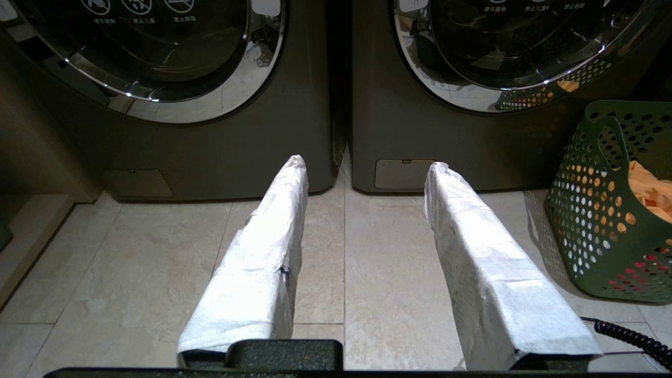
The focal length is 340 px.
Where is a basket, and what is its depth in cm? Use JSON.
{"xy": [594, 209], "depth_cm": 70.8}
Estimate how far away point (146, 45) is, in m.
0.661
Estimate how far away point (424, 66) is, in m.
0.703
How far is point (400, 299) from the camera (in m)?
0.799
